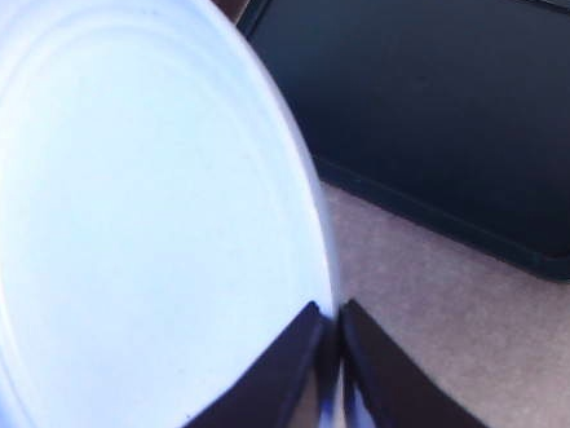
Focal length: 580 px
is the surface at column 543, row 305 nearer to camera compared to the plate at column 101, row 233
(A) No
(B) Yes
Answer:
A
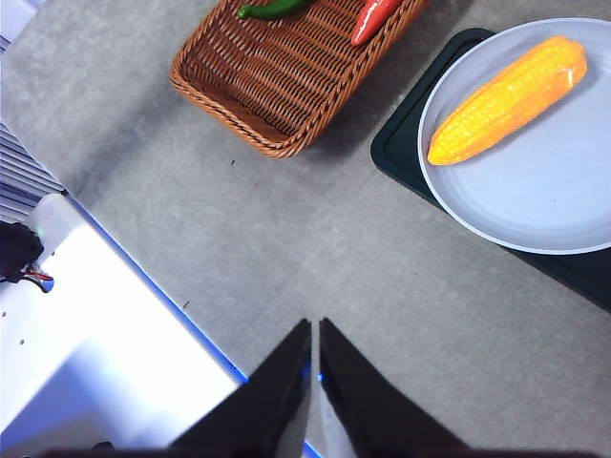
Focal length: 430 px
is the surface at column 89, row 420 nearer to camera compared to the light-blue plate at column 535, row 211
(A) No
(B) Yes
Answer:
A
